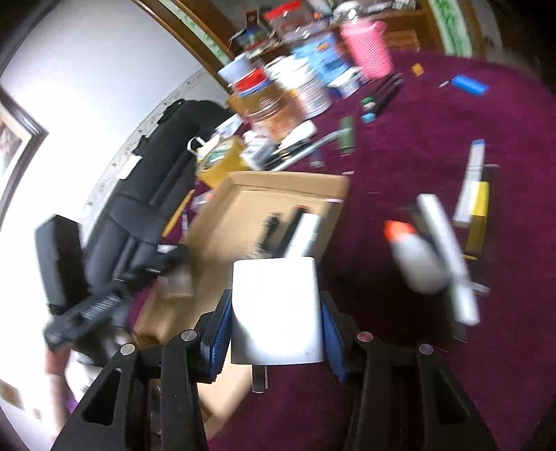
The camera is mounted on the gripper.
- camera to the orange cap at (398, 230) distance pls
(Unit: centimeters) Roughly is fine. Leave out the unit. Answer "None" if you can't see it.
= 16
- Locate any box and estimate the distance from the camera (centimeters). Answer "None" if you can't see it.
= (250, 198), 32 cm
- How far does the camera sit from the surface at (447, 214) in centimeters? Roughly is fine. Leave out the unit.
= 15
